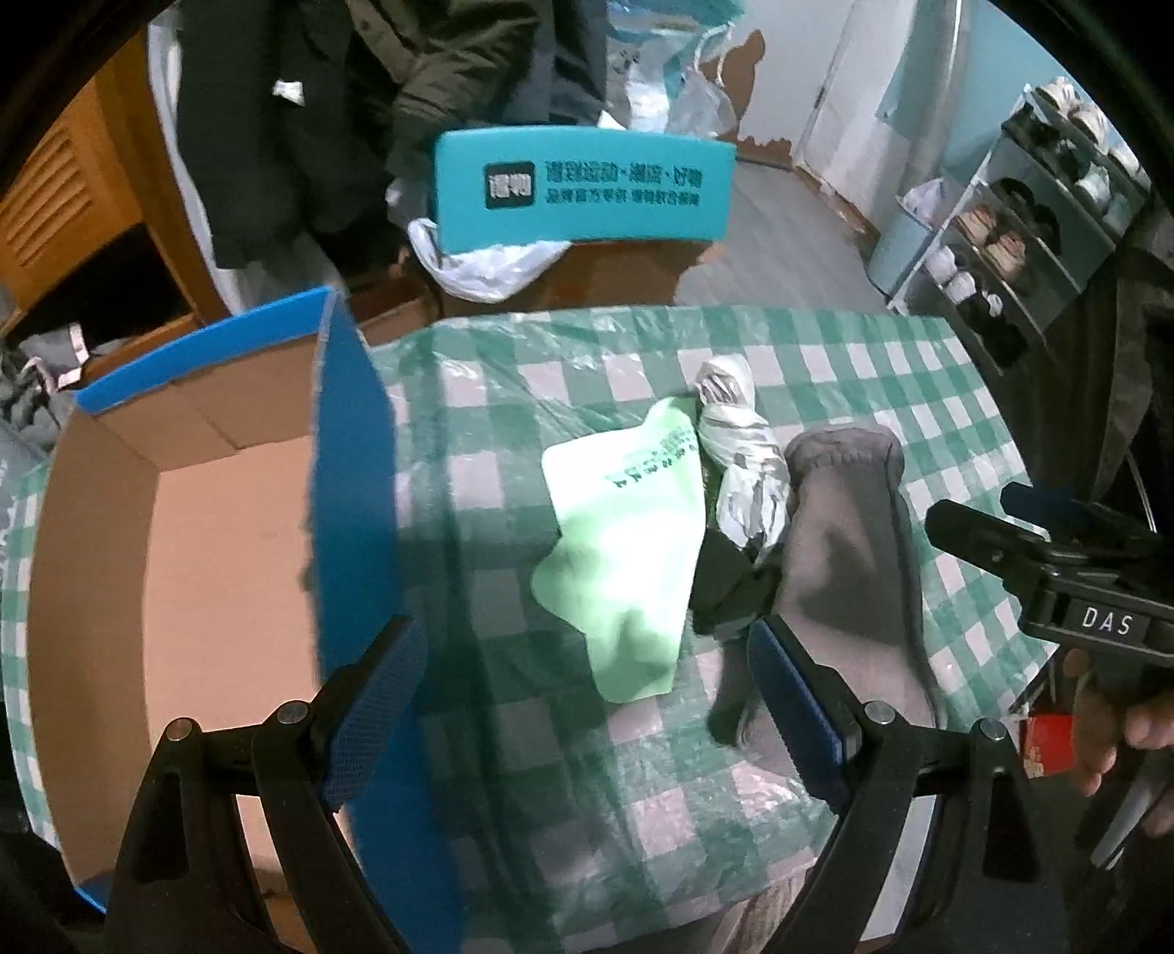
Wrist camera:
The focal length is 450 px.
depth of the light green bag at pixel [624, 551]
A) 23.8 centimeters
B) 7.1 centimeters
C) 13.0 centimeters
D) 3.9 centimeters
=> A
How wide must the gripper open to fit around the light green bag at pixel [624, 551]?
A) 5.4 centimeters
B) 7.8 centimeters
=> B
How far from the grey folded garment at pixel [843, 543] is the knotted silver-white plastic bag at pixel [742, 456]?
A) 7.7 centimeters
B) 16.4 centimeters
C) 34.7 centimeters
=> A
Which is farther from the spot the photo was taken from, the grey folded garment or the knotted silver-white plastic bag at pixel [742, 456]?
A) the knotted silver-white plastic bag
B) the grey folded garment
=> A
